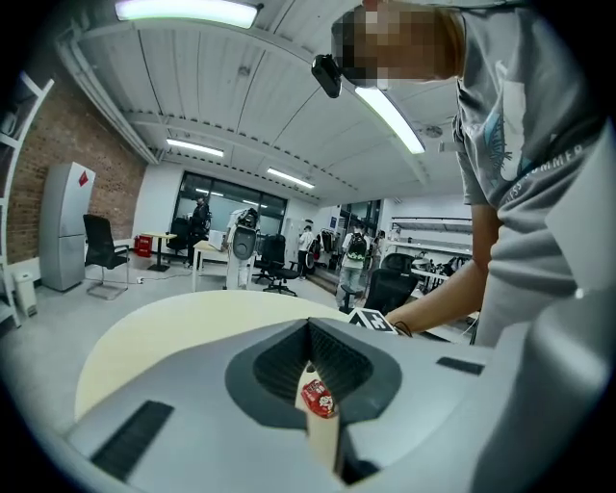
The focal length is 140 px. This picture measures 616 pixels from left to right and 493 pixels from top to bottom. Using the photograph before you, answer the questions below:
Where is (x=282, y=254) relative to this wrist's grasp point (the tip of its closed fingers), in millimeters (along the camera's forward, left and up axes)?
(2994, 546, -125)

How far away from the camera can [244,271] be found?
2.175 m

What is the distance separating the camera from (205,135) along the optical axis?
2.022m

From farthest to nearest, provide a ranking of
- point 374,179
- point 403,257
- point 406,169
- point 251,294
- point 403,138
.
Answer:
1. point 374,179
2. point 406,169
3. point 403,138
4. point 403,257
5. point 251,294

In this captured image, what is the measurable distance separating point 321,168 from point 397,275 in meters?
3.145

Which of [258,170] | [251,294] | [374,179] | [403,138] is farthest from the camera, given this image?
[258,170]

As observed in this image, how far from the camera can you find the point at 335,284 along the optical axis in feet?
13.860

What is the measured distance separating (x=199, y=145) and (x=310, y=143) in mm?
2215

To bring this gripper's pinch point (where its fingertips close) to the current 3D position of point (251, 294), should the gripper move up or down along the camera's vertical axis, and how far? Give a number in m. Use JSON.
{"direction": "down", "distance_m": 0.217}

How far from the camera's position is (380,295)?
1.136 m

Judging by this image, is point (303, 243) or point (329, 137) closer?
point (329, 137)

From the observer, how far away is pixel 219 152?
2.401m

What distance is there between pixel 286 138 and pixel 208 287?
3.177 m

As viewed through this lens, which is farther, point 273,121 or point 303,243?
point 303,243

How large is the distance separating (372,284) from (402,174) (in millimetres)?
2902

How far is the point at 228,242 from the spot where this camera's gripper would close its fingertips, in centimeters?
219.1

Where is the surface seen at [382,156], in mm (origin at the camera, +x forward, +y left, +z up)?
(2310, -1427, 1710)

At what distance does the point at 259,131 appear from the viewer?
7.219ft

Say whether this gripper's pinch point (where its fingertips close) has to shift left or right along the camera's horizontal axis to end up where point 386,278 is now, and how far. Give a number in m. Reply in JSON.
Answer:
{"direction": "right", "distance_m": 0.641}

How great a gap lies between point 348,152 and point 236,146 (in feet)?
8.201

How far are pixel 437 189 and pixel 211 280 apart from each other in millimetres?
5211

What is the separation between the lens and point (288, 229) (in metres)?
4.910

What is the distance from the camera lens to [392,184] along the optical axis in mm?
3226

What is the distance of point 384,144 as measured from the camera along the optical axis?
199.0cm

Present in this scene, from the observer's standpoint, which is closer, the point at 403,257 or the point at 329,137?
the point at 403,257

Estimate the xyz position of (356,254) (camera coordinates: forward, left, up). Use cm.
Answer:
(254.7, -89.4, -15.0)

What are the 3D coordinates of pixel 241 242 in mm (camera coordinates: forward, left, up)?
(1898, 914, 59)
